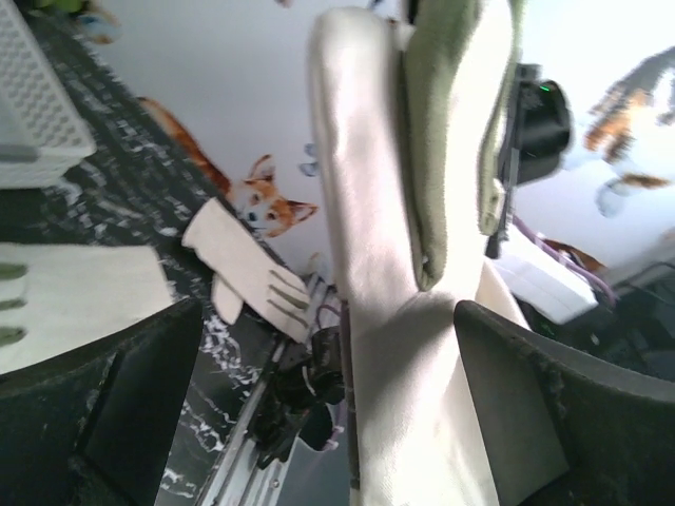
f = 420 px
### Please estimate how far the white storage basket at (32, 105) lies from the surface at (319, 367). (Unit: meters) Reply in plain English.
A straight line from the white storage basket at (32, 105) to the surface at (319, 367) would be 0.462 m long.

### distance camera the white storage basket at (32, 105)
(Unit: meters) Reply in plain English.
The distance between the lens and the white storage basket at (32, 105) is 0.475 m.

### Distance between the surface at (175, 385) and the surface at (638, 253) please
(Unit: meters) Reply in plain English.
The distance of the surface at (175, 385) from the surface at (638, 253) is about 0.804 m.

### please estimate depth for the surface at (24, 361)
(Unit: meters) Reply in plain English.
The depth of the surface at (24, 361) is 0.367 m.

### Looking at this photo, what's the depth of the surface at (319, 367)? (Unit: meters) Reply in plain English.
The surface at (319, 367) appears at a camera distance of 0.529 m.

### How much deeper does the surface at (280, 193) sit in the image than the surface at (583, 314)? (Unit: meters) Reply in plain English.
The front-to-back separation from the surface at (583, 314) back to the surface at (280, 193) is 0.349 m.

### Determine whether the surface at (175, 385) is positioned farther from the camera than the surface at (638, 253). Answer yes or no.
No.

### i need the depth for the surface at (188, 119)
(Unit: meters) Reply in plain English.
The picture puts the surface at (188, 119) at a depth of 0.782 m.

